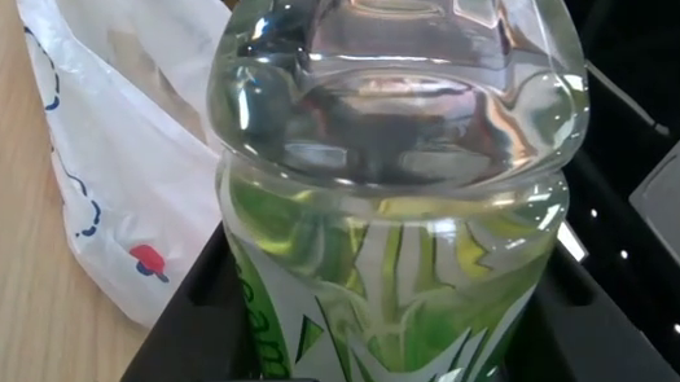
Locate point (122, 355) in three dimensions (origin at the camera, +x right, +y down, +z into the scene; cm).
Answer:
(-10.8, 8.2, 21.2)

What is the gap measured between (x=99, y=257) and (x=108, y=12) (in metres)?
0.19

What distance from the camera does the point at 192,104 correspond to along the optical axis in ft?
1.39

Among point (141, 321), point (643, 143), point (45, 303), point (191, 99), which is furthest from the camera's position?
point (643, 143)

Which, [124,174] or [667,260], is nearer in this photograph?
[124,174]

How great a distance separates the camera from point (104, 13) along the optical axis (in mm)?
287

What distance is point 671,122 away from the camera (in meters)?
2.35

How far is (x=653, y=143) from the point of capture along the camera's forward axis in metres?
2.44

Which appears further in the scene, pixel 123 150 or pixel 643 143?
pixel 643 143

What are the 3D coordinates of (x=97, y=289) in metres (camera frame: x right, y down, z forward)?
(-0.119, 0.048, 0.209)

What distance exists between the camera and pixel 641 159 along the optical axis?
2.54m

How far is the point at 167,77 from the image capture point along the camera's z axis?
1.254ft

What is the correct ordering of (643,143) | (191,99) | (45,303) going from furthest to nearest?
(643,143) > (191,99) > (45,303)

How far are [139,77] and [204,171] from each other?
198 mm

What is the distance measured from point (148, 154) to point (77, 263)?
0.06 m

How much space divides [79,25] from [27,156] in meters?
0.10

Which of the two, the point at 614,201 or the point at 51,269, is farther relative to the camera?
the point at 614,201

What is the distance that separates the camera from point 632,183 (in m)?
2.64

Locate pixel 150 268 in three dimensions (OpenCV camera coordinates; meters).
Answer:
(-0.093, 0.038, 0.210)

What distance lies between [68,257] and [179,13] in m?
0.21

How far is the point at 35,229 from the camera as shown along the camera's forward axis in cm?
18.0

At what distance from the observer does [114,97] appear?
0.18m

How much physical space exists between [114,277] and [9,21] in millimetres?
134
